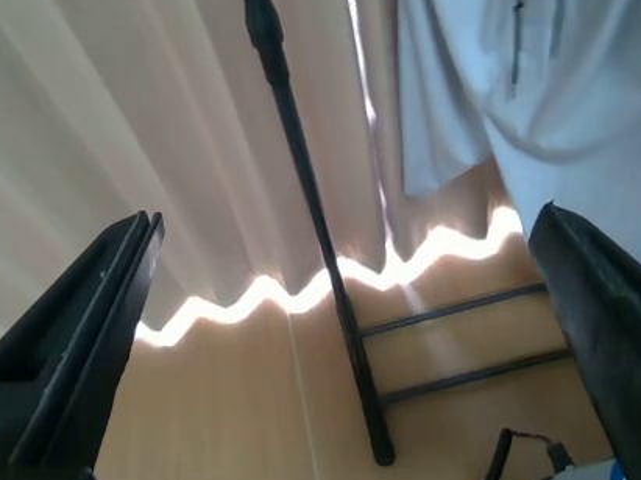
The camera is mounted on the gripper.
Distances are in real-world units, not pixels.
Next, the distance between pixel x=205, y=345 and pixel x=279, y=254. Estimated: 0.312 m.
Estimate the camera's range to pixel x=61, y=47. It's 0.621 m away.
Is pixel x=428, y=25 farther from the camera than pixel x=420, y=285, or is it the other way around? I'd go with pixel x=420, y=285.
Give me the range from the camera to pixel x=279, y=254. Roughly 0.990 m from the viewpoint.
